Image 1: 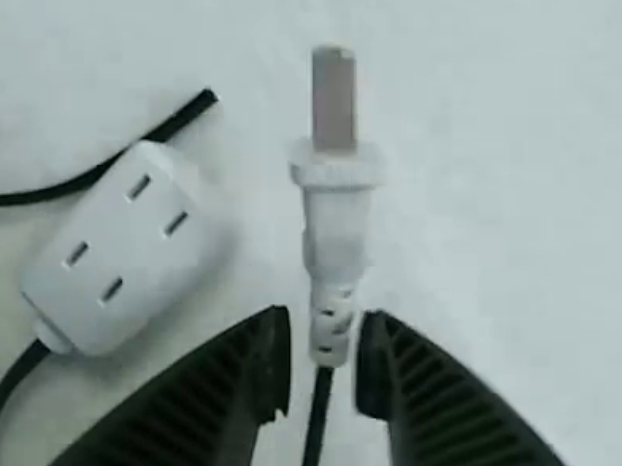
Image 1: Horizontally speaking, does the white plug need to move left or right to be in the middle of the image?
right

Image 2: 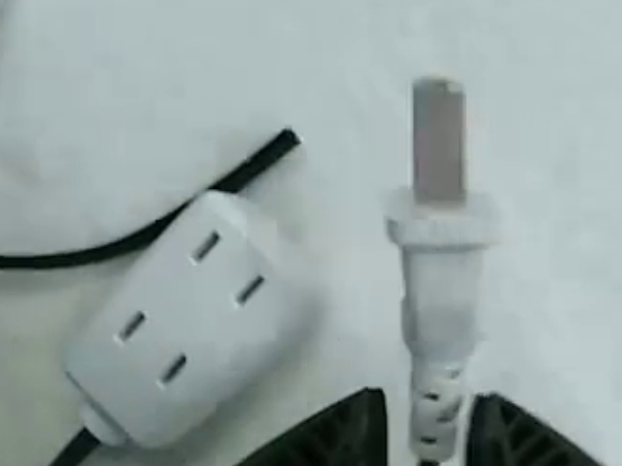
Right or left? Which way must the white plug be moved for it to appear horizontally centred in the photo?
right

